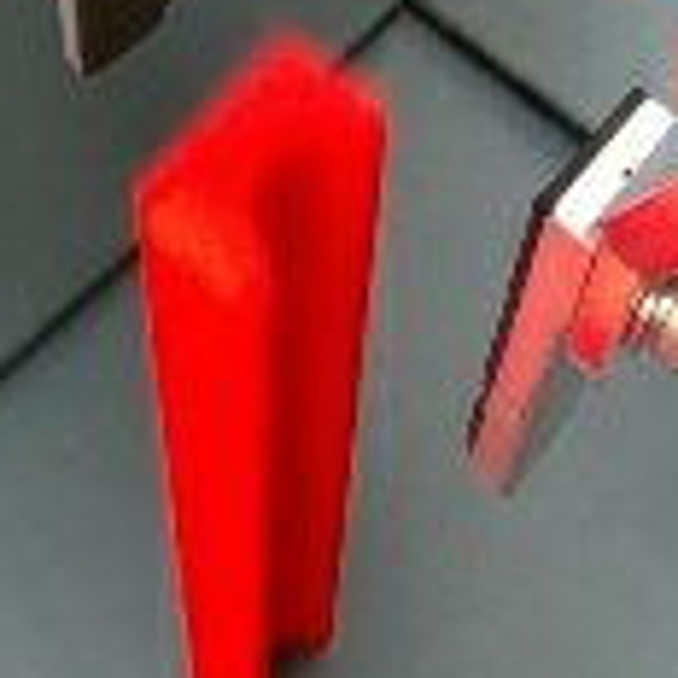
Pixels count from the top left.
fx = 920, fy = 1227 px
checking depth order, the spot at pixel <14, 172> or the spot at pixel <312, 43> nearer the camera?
spot at pixel <14, 172>
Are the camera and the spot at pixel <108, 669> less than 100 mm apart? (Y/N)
N
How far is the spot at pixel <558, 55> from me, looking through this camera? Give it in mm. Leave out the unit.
368
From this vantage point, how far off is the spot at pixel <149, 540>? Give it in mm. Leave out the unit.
277
